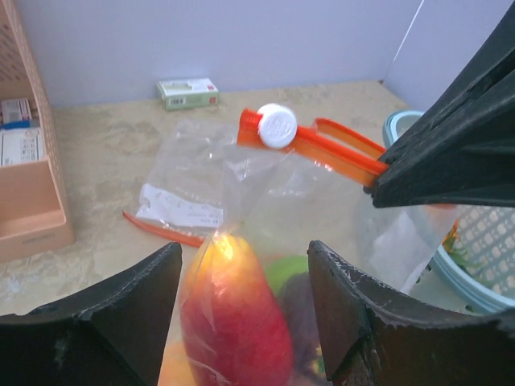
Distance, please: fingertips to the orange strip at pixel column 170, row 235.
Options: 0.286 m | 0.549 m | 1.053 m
0.286 m
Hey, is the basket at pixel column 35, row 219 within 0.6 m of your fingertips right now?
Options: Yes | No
Yes
